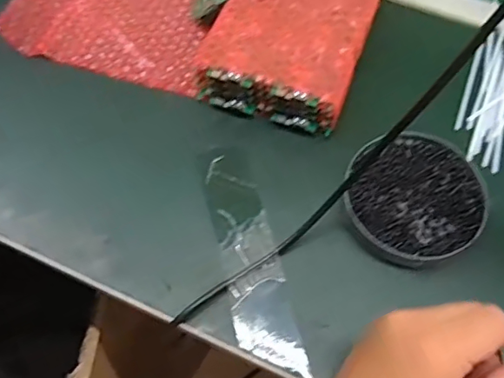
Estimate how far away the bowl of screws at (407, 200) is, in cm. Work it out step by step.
Edges: (463, 155), (373, 253)
Real size: about 11.0 cm
Apparent size = sqrt((463 - 373)^2 + (253 - 155)^2) = 133 px
Focal length: about 520 px
Depth = focal length * real size / apparent size = 520 * 11.0 / 133 = 43.0 cm
